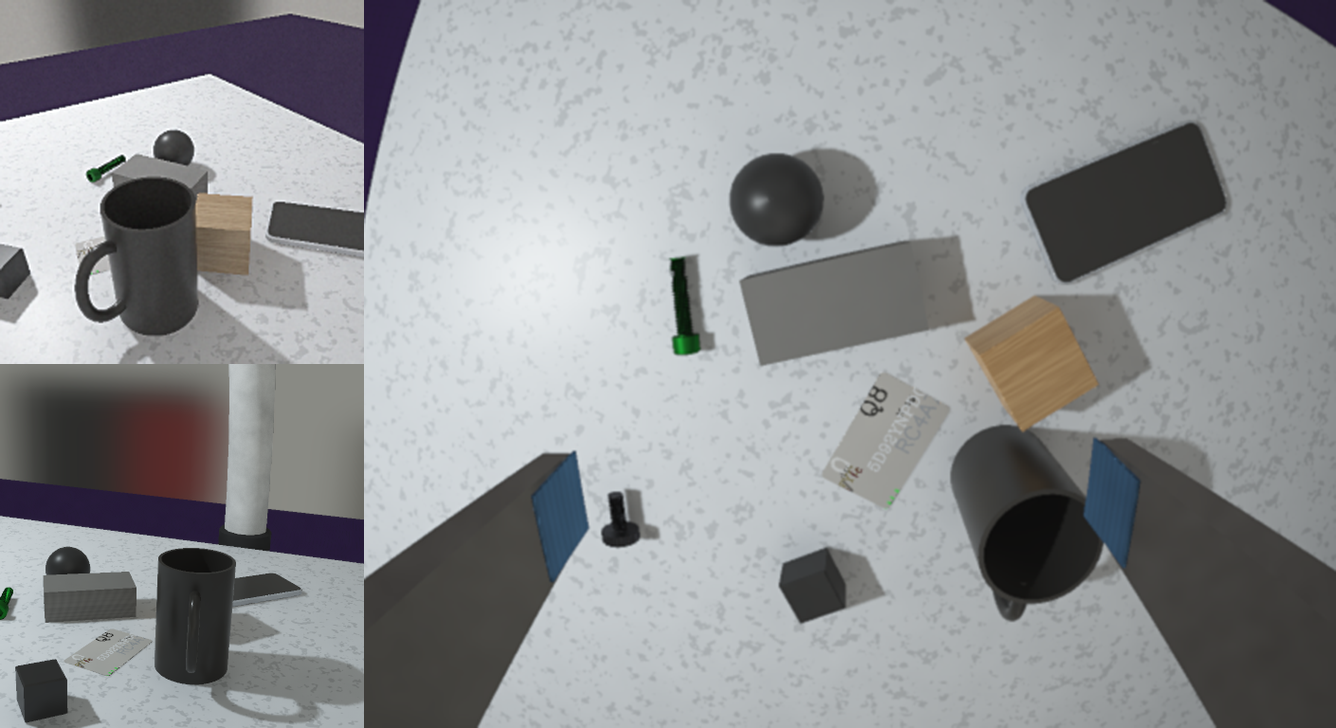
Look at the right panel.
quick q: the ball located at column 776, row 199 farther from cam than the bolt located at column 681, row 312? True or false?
False.
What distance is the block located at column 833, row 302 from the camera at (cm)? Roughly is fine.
39 centimetres.
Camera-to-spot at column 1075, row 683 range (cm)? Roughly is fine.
50 centimetres.
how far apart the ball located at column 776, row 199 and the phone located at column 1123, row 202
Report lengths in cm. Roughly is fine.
23 centimetres.
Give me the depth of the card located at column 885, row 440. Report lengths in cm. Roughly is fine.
45 centimetres.
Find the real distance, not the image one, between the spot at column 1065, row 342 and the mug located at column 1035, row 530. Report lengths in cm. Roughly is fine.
14 centimetres.
